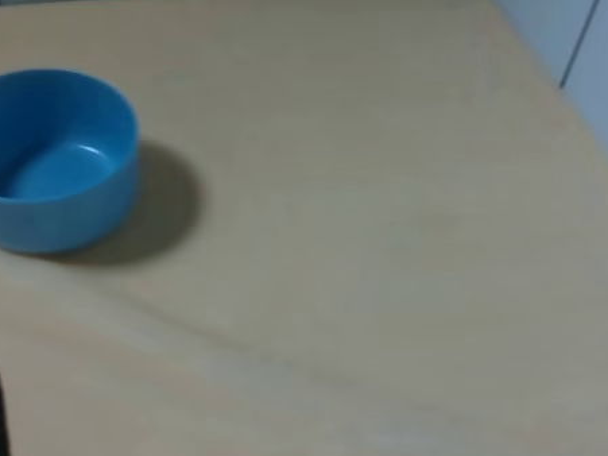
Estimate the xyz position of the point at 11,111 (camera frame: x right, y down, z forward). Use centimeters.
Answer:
(-18.2, -7.3, 51.0)

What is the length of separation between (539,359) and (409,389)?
7.8cm

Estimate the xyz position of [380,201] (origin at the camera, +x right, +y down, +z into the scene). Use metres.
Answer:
(0.049, -0.017, 0.527)

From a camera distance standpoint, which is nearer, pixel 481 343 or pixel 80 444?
pixel 80 444

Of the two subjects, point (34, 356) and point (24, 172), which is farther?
point (24, 172)

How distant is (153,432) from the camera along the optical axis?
1.340 feet

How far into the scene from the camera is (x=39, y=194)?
0.506m

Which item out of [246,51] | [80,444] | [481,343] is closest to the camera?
[80,444]

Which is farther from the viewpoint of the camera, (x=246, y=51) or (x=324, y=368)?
(x=246, y=51)

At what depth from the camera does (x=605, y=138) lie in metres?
0.578

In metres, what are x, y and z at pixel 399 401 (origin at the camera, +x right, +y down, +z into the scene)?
(0.050, 0.090, 0.432)

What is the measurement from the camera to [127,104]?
48.9cm

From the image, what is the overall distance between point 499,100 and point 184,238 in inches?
10.36

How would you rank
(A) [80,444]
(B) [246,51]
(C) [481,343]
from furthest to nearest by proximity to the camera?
1. (B) [246,51]
2. (C) [481,343]
3. (A) [80,444]

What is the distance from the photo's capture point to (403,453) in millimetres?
413

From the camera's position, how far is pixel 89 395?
1.372 feet

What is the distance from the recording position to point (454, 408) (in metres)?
0.432

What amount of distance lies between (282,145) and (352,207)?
0.071 metres

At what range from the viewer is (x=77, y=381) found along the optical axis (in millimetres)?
423

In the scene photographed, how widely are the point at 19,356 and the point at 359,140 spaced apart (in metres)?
0.262

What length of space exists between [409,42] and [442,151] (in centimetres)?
12.4

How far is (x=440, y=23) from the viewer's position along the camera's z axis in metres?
0.664

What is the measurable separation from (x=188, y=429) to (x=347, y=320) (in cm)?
10.8
